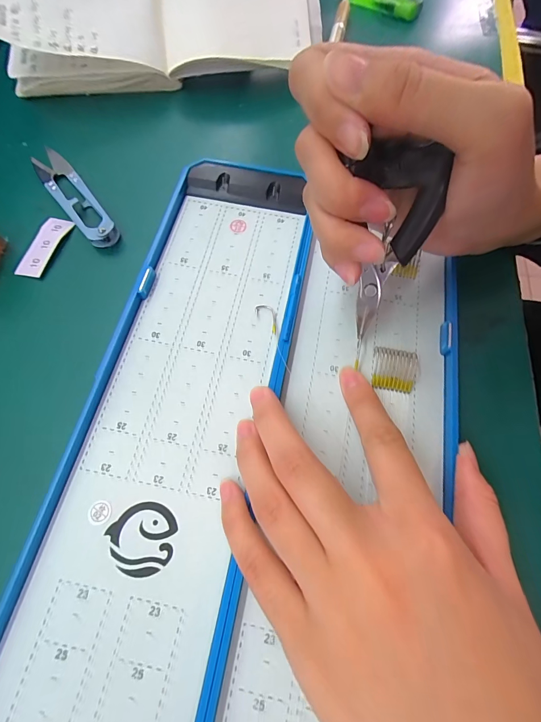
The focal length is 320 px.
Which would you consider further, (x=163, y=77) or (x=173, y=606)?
(x=163, y=77)

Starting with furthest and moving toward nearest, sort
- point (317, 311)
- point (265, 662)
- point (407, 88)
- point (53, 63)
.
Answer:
point (53, 63) → point (317, 311) → point (265, 662) → point (407, 88)

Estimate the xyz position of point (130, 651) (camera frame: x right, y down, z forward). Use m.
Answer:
(-0.055, 0.114, 0.128)

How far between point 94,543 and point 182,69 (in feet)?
1.054

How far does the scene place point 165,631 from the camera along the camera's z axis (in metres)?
0.130

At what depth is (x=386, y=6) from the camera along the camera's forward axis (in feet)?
0.954

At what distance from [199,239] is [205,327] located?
0.063 m

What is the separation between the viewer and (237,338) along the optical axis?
0.179 m

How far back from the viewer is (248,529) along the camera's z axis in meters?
0.127

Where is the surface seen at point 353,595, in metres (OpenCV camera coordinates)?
(0.026, 0.073, 0.101)

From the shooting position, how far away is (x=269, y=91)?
0.867ft

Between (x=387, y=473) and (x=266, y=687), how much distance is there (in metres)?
0.093

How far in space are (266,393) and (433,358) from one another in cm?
9.4

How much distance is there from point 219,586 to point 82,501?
7.2 cm

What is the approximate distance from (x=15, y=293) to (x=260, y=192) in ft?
0.541

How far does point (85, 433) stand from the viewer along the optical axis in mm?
159

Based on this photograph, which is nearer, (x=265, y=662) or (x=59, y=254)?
(x=265, y=662)

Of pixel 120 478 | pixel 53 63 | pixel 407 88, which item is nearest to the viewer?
pixel 407 88

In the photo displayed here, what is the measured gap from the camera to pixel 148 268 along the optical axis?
187 mm

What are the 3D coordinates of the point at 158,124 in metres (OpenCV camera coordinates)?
(-0.095, -0.202, 0.278)

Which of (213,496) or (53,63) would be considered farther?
(53,63)

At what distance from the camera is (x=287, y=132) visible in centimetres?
28.3

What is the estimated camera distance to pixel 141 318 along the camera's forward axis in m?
0.183
